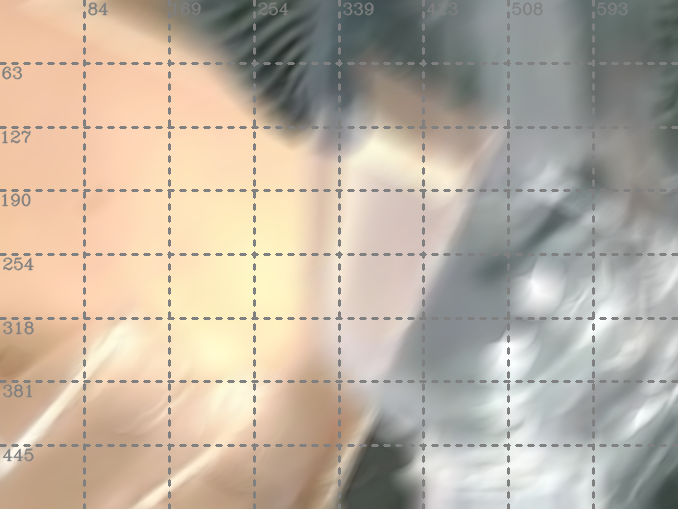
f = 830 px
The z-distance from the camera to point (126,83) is 27.3 cm.
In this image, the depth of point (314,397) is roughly 29.9 cm.
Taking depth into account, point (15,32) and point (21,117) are 2.8 cm apart.
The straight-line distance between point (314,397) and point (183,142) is 9.8 cm.
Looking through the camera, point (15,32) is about 27.9 cm away.
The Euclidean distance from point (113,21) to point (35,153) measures 11.1 cm.
